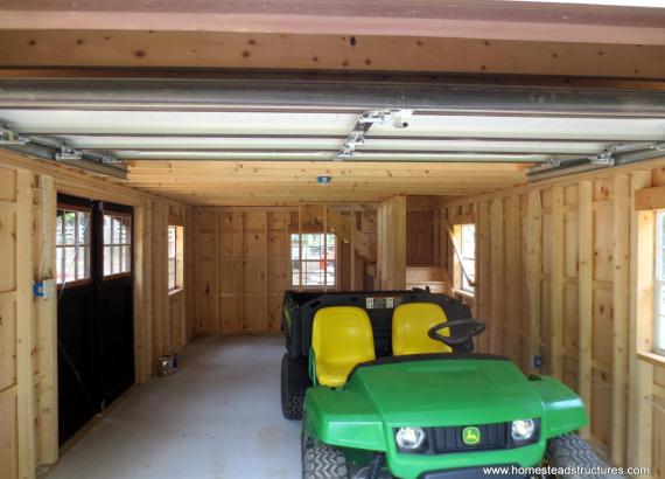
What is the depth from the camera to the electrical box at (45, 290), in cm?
328.7
